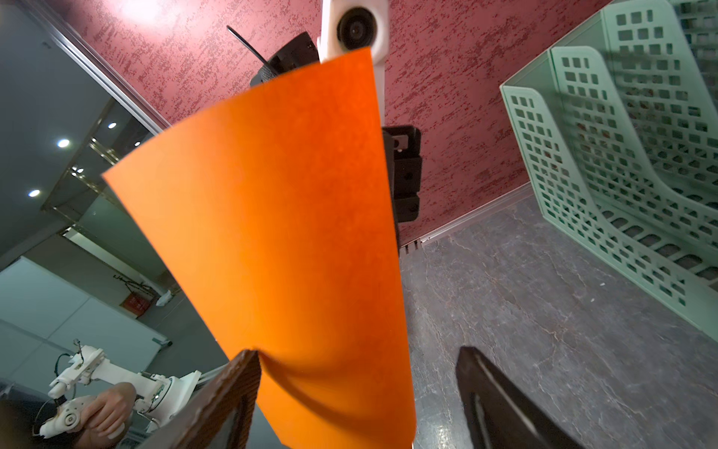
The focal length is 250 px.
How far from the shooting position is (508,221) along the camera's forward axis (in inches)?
22.11

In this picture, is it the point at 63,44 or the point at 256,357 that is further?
the point at 63,44

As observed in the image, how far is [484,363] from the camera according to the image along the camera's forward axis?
0.083 m

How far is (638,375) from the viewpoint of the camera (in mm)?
300

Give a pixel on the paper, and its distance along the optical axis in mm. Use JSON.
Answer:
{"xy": [279, 217], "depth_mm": 71}

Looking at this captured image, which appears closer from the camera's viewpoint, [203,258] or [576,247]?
[203,258]

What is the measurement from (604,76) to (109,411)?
1.153 meters

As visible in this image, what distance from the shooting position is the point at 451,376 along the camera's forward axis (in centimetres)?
42.5

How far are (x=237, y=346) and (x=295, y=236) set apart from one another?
5.0 cm

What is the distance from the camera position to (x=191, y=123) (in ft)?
0.203

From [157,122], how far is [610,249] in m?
0.937

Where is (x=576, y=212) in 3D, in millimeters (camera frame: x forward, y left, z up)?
(394, -349, 10)

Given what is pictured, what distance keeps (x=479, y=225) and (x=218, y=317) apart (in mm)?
625

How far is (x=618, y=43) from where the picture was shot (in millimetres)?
366

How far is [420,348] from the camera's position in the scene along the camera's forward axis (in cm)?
49.3

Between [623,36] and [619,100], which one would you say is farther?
[623,36]

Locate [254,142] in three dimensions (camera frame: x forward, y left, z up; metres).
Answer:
(0.064, 0.025, 0.018)

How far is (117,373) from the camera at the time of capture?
0.767 m
